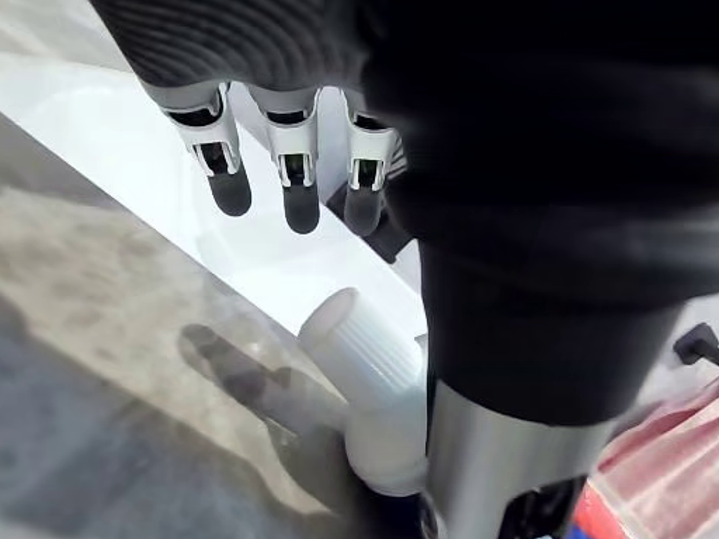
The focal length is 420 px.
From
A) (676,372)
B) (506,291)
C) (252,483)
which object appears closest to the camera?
(506,291)

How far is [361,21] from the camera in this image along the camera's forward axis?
5.8cm

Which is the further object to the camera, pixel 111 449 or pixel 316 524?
pixel 316 524

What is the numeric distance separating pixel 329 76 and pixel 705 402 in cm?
82.0

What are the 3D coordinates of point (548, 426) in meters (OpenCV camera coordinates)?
(0.028, 0.024, 0.062)

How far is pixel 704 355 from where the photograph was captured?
630 mm

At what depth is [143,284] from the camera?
0.092 meters

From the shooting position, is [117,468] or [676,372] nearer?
[117,468]

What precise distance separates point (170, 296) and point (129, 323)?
17mm

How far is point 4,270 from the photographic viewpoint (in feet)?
0.236

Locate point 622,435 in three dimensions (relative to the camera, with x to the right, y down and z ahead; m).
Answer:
(0.430, 0.272, 0.666)

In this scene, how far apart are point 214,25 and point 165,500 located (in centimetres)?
7.3

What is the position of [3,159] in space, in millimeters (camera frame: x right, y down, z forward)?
(-75, -23, 95)

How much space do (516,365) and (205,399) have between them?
59mm

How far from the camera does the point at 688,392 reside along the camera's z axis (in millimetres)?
655

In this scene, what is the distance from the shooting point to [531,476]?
0.071 meters

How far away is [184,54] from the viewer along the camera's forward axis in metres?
0.080

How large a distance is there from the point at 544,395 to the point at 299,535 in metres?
0.053

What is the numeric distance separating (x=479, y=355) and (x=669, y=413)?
0.786 m

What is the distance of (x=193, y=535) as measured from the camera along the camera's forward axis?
63 mm

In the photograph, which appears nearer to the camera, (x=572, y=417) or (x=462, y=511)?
(x=572, y=417)

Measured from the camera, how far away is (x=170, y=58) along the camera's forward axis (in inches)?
3.23

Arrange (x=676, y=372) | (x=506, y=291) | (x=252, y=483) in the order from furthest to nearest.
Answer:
1. (x=676, y=372)
2. (x=252, y=483)
3. (x=506, y=291)
